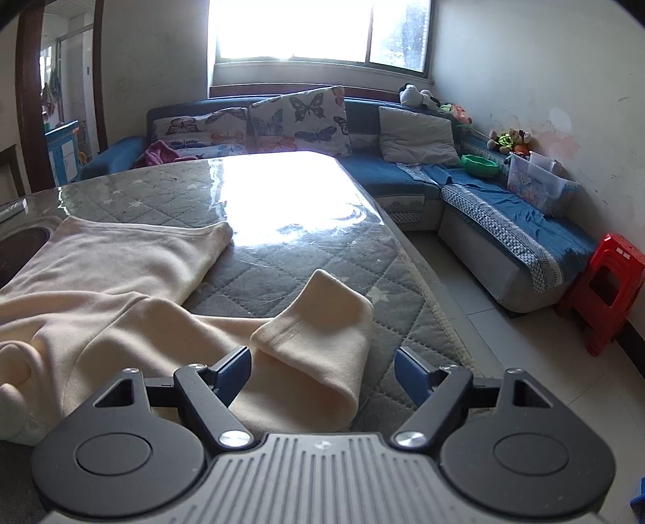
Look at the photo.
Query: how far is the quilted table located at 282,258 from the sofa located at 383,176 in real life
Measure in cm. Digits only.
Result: 137.5
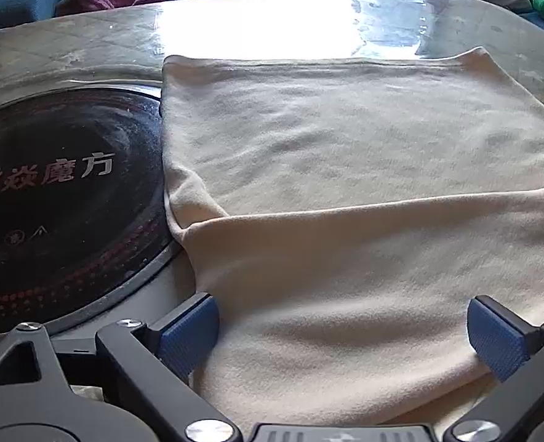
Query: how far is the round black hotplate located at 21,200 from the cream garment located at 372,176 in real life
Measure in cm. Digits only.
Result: 19.6
